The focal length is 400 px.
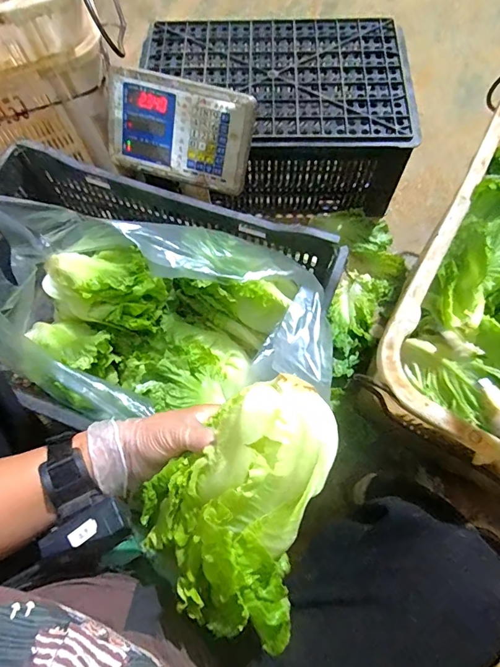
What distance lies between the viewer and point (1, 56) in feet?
2.290

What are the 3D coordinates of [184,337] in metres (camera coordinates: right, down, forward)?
(-0.114, 0.007, 0.704)

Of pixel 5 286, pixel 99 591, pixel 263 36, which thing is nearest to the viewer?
pixel 99 591

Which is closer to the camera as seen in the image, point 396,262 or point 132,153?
point 132,153

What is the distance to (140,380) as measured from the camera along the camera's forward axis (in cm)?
62.4

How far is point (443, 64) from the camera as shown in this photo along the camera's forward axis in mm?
1201

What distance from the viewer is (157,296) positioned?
68.6 centimetres

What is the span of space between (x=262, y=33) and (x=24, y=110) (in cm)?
54.8

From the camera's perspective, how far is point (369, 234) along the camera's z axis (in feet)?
3.116

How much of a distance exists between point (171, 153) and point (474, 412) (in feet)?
2.013

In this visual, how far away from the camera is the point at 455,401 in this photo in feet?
1.869

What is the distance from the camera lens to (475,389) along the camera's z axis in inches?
22.16

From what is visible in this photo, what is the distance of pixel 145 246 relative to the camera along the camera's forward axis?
555mm

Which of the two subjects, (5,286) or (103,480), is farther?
(5,286)

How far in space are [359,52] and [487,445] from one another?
0.866 m

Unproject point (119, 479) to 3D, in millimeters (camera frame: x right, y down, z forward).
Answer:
(-116, 130, 359)

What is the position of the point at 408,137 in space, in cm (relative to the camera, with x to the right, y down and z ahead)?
(31.8, -39.2, 81.0)

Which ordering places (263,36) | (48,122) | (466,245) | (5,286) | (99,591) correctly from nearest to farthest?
(99,591), (5,286), (466,245), (48,122), (263,36)

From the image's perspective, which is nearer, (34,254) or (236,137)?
(34,254)

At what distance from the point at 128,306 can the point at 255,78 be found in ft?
1.909

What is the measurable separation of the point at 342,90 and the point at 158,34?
44.6 cm

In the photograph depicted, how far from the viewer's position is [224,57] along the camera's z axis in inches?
37.01

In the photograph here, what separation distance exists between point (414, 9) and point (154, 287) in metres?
1.290
